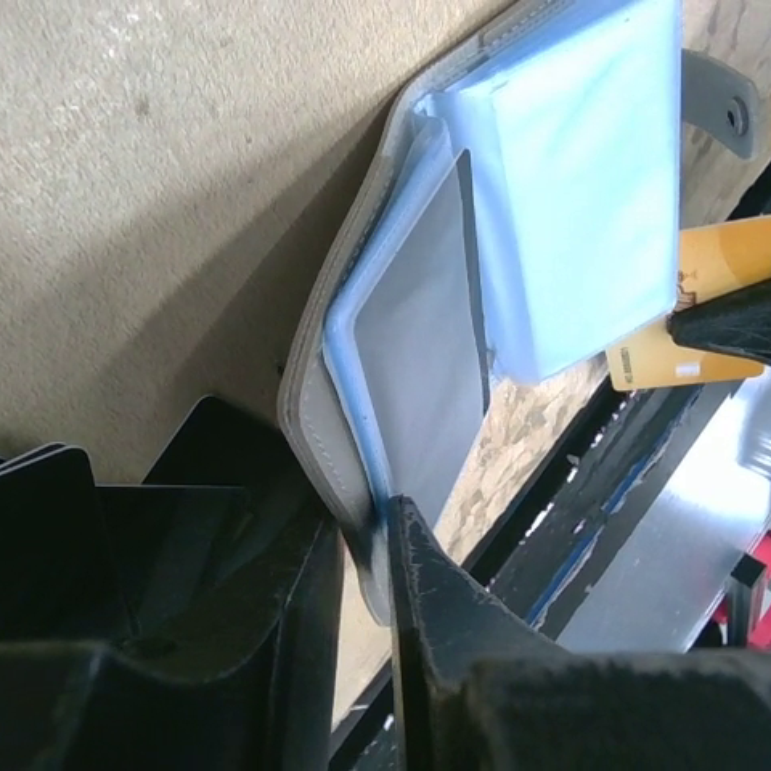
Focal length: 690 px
- Is this statement true or false: the grey card @ (x=432, y=320) is not to the right of the orange-yellow credit card @ (x=738, y=252)? Format: JSON
- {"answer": "true"}
- To decrease the gap between the orange-yellow credit card @ (x=738, y=252) and the grey card @ (x=432, y=320) by moving only the orange-yellow credit card @ (x=738, y=252), do I sweep it left or right in the image? Format: JSON
- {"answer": "left"}
